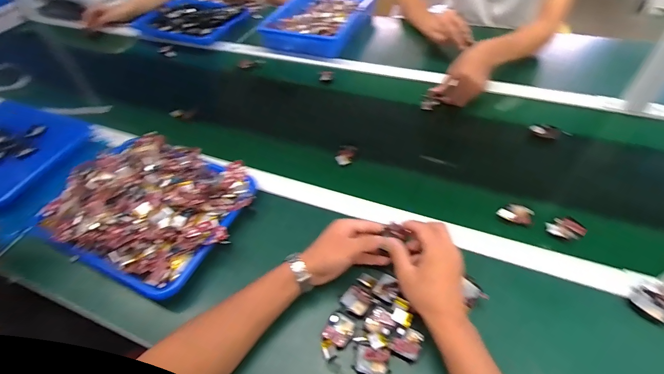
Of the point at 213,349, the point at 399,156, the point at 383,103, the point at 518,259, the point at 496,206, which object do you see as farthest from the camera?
the point at 399,156

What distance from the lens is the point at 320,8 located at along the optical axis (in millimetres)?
1071

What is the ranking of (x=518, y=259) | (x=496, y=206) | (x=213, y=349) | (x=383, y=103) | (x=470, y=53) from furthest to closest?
(x=383, y=103)
(x=470, y=53)
(x=496, y=206)
(x=518, y=259)
(x=213, y=349)

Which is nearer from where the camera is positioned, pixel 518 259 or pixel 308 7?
pixel 518 259

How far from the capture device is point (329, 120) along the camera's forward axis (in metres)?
1.116

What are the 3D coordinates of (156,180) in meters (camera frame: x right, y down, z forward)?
(-0.294, -0.012, 0.563)

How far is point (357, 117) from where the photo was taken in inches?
45.32

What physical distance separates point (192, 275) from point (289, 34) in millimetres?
690

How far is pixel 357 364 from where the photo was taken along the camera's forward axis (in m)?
0.427

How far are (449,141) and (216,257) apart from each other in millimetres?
973

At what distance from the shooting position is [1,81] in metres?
1.015

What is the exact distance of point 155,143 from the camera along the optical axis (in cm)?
66.0

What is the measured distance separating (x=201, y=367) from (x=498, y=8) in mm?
1113

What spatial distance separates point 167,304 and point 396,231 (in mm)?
348

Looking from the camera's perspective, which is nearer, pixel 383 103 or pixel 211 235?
pixel 211 235

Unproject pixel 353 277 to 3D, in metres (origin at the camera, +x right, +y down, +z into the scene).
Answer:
(0.031, 0.133, 0.497)

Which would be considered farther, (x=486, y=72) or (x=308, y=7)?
(x=308, y=7)

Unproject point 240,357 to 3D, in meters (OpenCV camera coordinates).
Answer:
(-0.114, 0.213, 0.421)

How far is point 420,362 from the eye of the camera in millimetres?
423

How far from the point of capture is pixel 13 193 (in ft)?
2.147

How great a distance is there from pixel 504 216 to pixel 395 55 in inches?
29.47

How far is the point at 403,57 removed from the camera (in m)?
1.122

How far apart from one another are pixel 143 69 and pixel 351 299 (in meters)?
1.060
